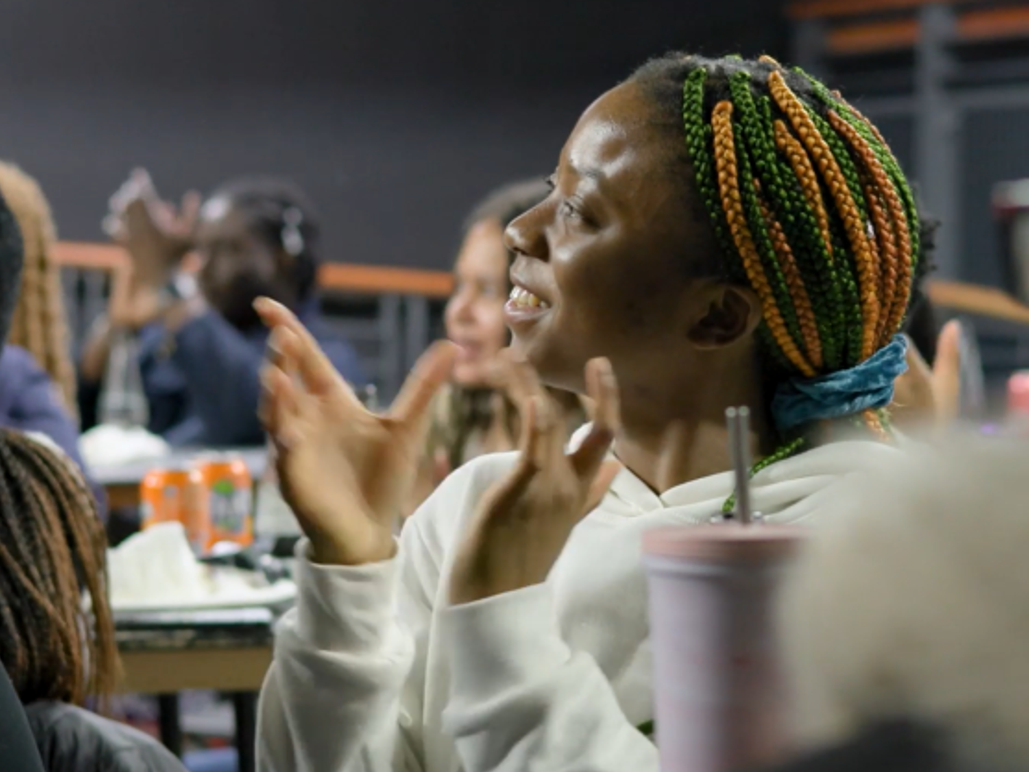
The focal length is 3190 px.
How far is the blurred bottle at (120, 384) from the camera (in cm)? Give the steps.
Edges: (124, 329), (124, 425)
Physical size ≈ 17.5 cm
Apparent size = 425 − 329 = 96 px
Distance = focal length × physical size ÷ apparent size = 3190 × 17.5 ÷ 96 = 581.5 cm
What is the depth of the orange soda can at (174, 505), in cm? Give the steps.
Edges: (195, 471), (195, 553)
Physical size ≈ 7.5 cm
Apparent size = 553 − 471 = 82 px
Distance = focal length × physical size ÷ apparent size = 3190 × 7.5 ÷ 82 = 291.8 cm
